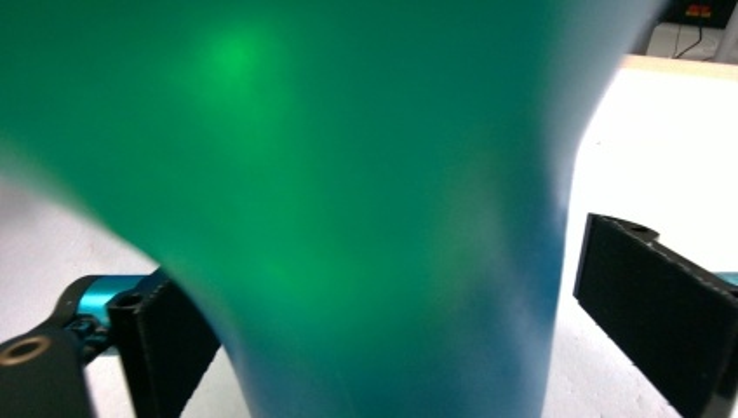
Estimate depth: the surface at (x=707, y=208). 18.5 centimeters
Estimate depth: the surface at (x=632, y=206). 19.3 centimeters
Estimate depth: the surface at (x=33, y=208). 27.4 centimeters
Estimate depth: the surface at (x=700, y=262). 16.3 centimeters
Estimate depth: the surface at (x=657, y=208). 19.0 centimeters
